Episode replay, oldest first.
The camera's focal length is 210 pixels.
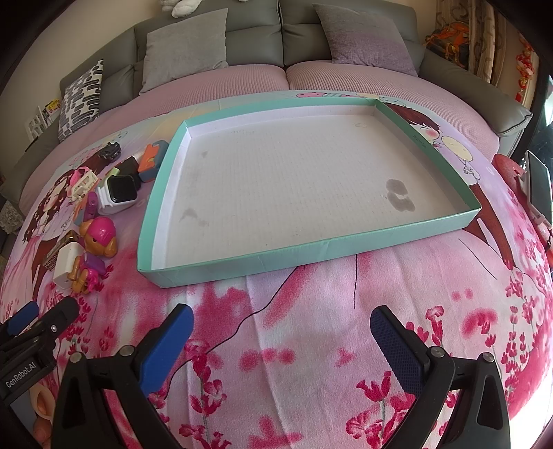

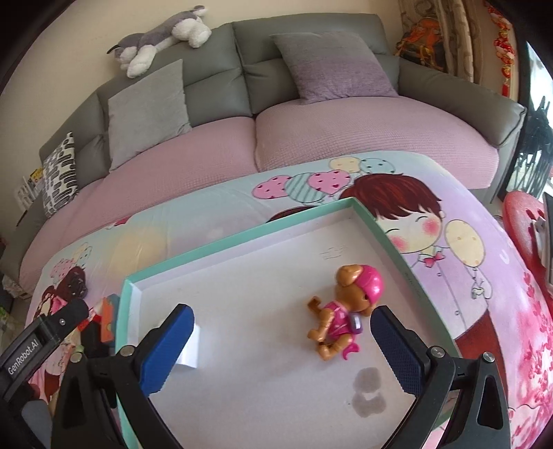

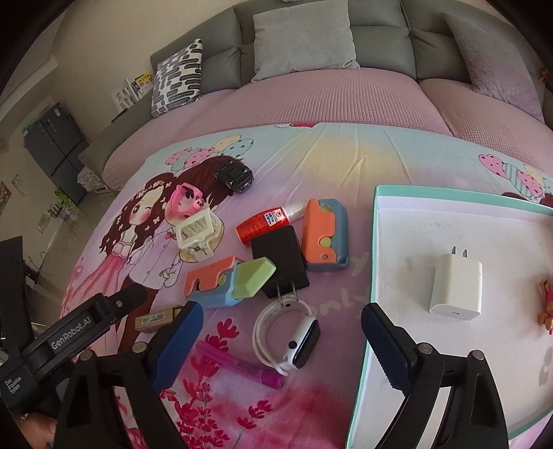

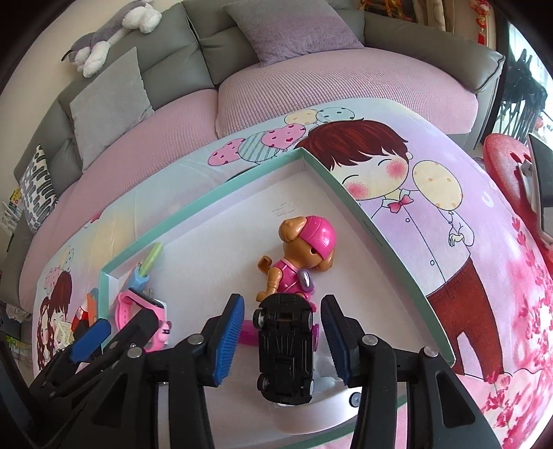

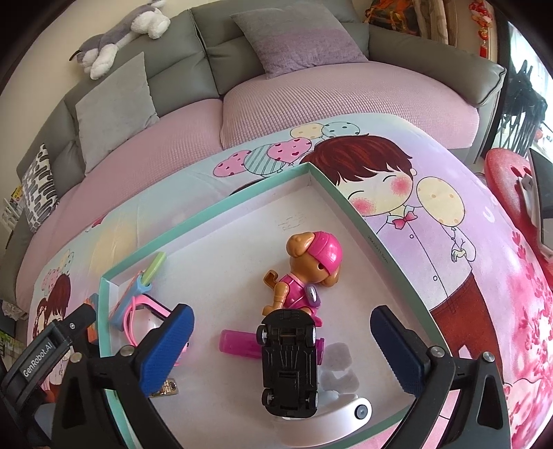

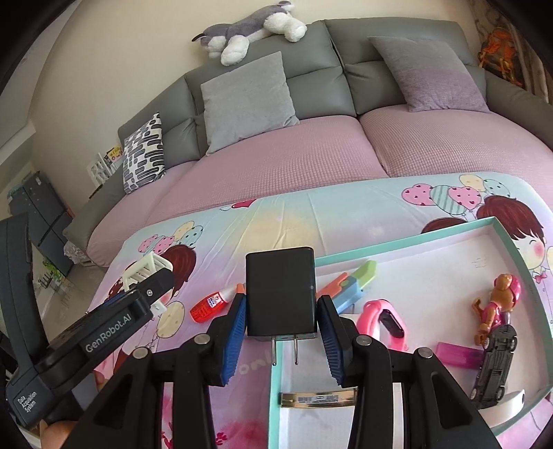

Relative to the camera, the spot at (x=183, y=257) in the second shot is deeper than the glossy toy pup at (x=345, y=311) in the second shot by seven centimetres.
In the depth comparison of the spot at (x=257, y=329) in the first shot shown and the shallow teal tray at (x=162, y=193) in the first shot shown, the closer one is the spot at (x=257, y=329) in the first shot shown.
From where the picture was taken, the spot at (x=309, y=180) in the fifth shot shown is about twenty-two centimetres away.
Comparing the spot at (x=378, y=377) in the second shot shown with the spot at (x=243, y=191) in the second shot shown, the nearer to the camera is the spot at (x=378, y=377) in the second shot shown.
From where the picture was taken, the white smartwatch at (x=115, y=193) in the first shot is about sixteen centimetres away.
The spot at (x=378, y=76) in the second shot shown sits fifty-five centimetres from the camera.
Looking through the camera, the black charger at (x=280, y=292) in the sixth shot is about eleven centimetres away.
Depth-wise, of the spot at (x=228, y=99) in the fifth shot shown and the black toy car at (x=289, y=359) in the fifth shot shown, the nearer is the black toy car at (x=289, y=359) in the fifth shot shown.
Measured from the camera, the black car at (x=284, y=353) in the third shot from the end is eleven centimetres away.
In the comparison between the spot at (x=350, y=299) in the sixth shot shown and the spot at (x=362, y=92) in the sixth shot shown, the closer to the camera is the spot at (x=350, y=299) in the sixth shot shown.
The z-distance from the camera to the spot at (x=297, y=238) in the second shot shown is twenty-three centimetres.
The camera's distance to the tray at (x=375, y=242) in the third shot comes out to fifteen centimetres.
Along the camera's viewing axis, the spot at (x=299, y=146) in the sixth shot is fifty-four centimetres out.
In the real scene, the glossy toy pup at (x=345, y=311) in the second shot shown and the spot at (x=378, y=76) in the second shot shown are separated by eighty-six centimetres, point to point.
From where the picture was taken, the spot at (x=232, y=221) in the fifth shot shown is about twenty-two centimetres away.
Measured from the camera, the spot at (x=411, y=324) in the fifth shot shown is thirteen centimetres away.
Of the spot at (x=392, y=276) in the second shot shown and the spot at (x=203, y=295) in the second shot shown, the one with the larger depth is the spot at (x=203, y=295) in the second shot shown.
